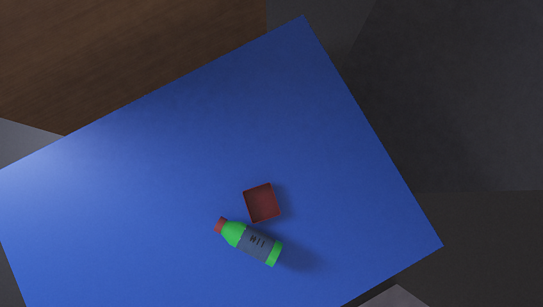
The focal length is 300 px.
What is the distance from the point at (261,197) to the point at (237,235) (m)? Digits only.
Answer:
0.09
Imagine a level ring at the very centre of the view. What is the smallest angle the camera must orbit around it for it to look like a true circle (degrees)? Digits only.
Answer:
8
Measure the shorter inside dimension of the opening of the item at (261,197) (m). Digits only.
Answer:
0.05
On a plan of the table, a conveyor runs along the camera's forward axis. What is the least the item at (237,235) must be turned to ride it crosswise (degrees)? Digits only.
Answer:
27
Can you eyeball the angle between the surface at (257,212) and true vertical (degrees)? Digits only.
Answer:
90
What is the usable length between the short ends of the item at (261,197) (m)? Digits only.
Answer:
0.06
